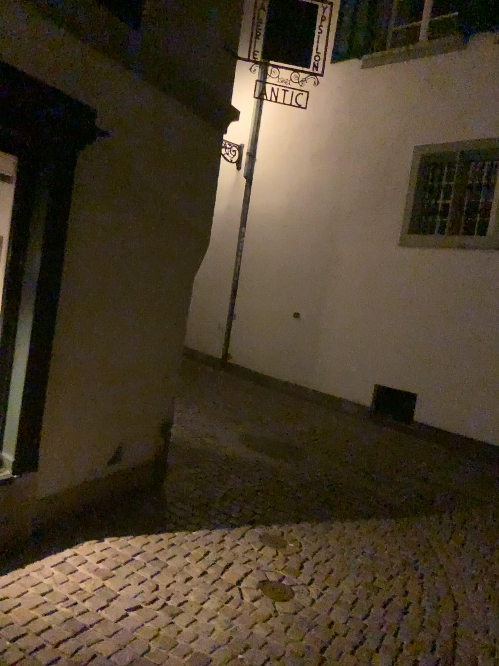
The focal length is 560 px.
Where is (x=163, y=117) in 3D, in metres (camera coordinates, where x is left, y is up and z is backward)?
(0.57, 1.40, -3.74)

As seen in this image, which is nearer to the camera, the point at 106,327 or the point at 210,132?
the point at 106,327

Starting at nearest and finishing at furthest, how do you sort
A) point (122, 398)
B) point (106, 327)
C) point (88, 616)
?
point (88, 616), point (106, 327), point (122, 398)

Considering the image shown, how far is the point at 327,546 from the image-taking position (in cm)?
372

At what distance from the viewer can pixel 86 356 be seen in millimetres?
3457

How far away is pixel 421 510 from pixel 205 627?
2.61 meters

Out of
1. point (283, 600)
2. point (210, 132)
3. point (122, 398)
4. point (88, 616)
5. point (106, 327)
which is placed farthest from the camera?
point (210, 132)

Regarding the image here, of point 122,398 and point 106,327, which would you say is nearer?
point 106,327

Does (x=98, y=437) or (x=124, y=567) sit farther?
(x=98, y=437)

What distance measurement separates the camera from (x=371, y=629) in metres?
2.86

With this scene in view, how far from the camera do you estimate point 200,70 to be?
13.0 ft

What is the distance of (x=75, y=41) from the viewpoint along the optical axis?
2994 millimetres

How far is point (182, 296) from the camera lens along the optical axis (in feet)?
14.0

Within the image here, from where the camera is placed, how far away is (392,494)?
193 inches

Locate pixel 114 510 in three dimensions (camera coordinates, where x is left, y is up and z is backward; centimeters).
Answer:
(89, -122, -370)

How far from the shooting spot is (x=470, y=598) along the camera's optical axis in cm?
338

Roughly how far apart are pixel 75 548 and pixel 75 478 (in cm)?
50

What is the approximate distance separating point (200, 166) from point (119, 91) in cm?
98

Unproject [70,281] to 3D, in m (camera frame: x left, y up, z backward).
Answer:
(1.04, 0.26, -3.25)

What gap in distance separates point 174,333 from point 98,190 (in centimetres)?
132

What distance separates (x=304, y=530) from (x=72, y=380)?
190 cm

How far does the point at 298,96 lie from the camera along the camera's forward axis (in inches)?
178

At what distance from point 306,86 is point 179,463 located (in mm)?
3302
